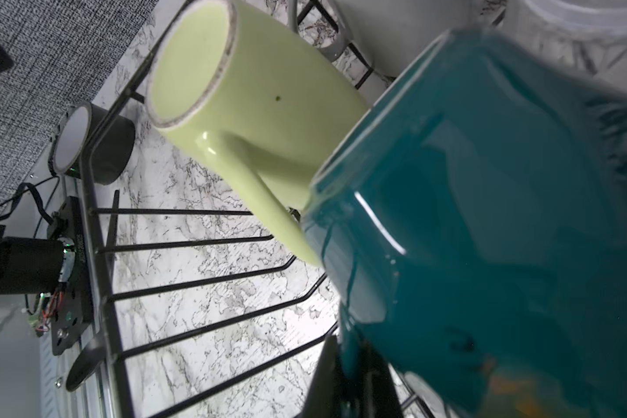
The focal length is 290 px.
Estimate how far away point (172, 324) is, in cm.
27.7
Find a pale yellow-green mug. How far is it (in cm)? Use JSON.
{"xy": [249, 101], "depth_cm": 10.3}
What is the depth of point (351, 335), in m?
0.076
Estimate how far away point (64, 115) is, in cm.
54.4
